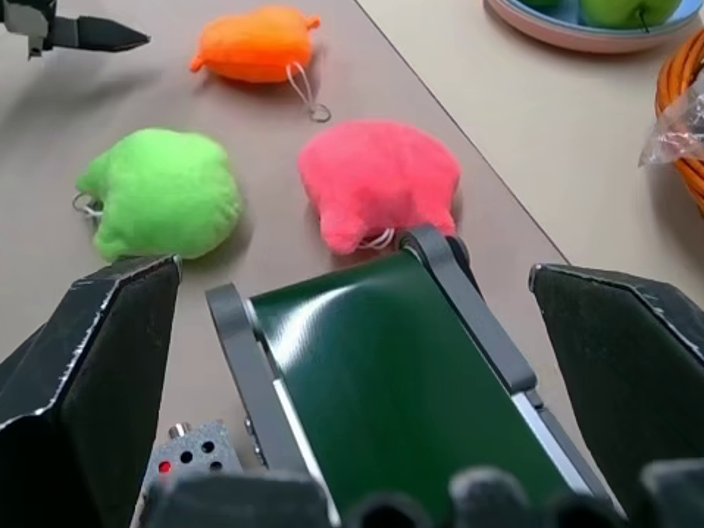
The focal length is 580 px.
Operator: distance camera pixel 607,203
Measure in centimetres.
Robot: Approximately 39.4 centimetres.
Operator: distance from camera to pixel 666,397 (centimetres)?
Robot: Approximately 7.2 centimetres.
Operator: Looking at this photo, what's the depth of pixel 695,418 (centimetres)?
Robot: Approximately 6.7 centimetres.
Operator: If I'm looking through this camera, how far away is pixel 249,118 (centimetres)?
Robot: Approximately 42.3 centimetres.
Operator: How far would I have to move to get from pixel 556,440 to pixel 332,88 in a straight line (centimetres)?
Robot: Approximately 32.1 centimetres.
Operator: Please report the distance between the lens and pixel 556,440. Measure in centimetres.
Robot: Approximately 22.2 centimetres.
